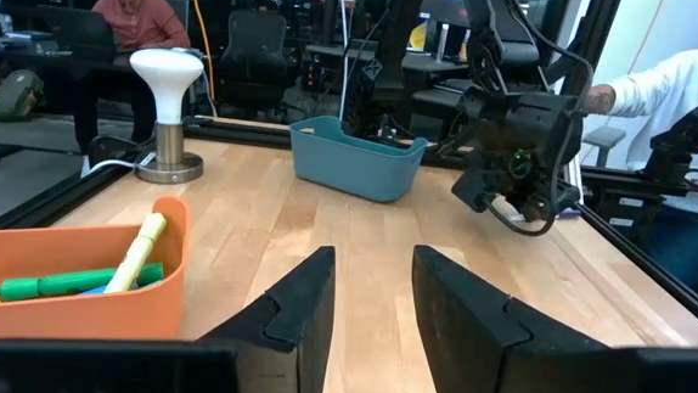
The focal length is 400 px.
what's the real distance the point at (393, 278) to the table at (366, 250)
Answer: 2.3 in.
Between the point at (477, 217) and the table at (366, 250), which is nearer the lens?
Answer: The table at (366, 250).
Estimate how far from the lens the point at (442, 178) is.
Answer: 29.3 in.
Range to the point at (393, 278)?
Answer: 16.8 in.
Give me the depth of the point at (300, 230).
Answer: 19.5 in.
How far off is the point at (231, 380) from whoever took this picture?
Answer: 1.4 in.
